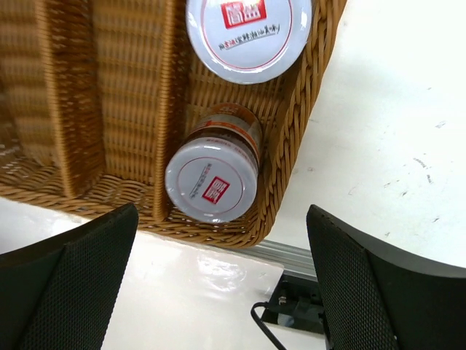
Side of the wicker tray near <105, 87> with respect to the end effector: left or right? left
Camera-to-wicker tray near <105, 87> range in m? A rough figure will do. 0.26 metres
